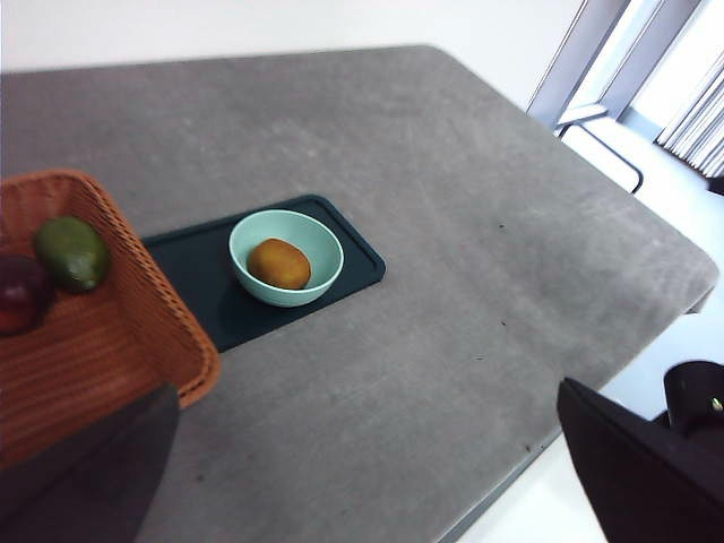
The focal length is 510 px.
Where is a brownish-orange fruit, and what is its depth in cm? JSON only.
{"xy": [279, 264], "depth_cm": 53.9}
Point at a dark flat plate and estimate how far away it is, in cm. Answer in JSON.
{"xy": [198, 273], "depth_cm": 55.8}
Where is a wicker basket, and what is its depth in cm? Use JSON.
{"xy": [68, 362], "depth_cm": 44.2}
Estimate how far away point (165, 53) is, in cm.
82.3
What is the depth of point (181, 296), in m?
0.531
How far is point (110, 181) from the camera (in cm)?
61.2
